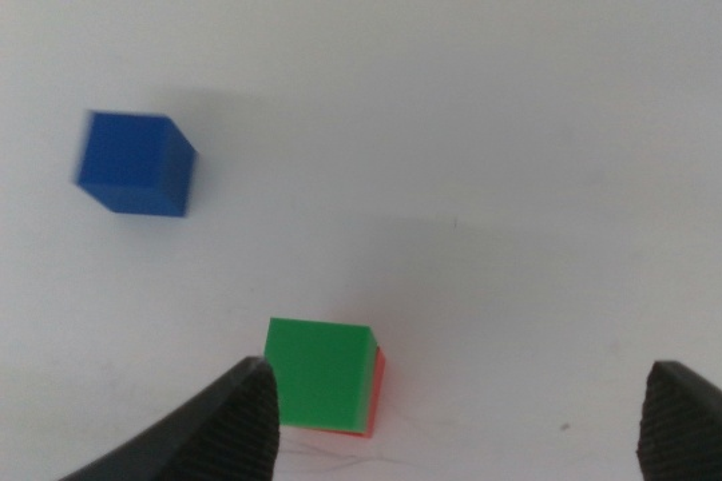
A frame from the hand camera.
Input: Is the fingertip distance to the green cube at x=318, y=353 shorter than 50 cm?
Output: Yes.
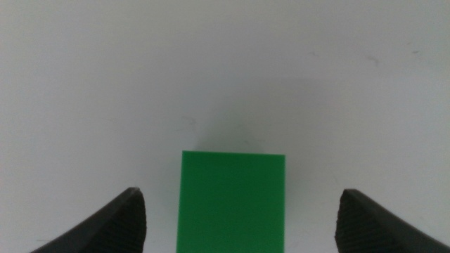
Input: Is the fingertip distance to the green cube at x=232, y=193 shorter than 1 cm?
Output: No.
